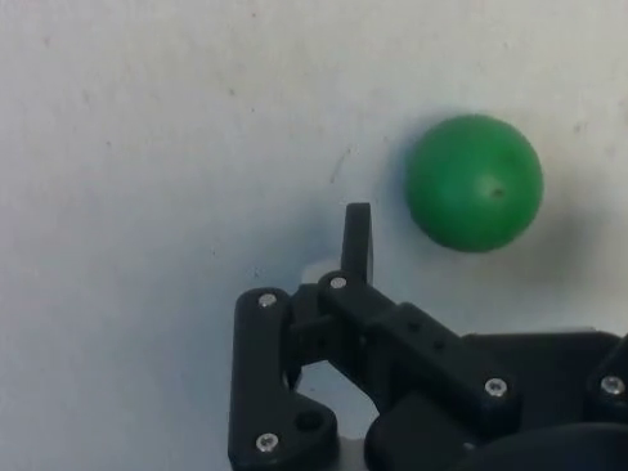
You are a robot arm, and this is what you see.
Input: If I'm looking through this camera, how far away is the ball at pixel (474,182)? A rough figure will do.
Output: Approximately 23 centimetres
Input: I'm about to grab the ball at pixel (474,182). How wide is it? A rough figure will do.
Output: Approximately 4 centimetres
